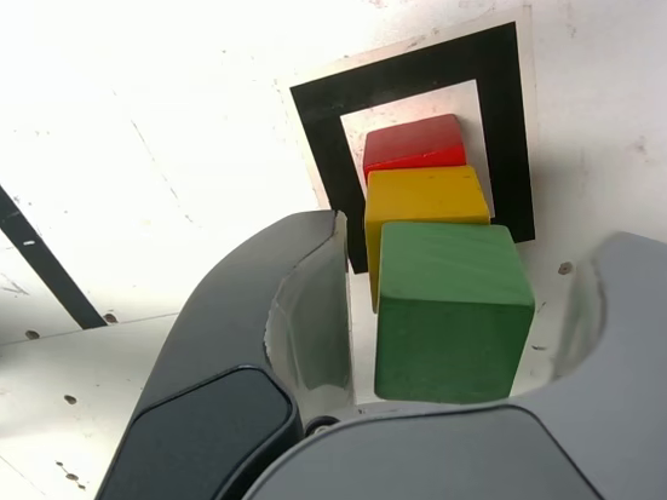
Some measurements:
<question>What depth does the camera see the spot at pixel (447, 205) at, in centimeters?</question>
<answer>15.6 cm</answer>
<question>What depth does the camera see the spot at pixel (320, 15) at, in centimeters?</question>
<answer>19.5 cm</answer>
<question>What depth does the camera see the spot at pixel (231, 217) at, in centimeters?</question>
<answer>25.3 cm</answer>
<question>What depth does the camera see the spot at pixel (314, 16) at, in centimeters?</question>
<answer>19.6 cm</answer>
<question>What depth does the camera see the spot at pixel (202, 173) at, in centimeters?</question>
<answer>24.1 cm</answer>
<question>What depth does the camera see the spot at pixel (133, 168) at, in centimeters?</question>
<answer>24.3 cm</answer>
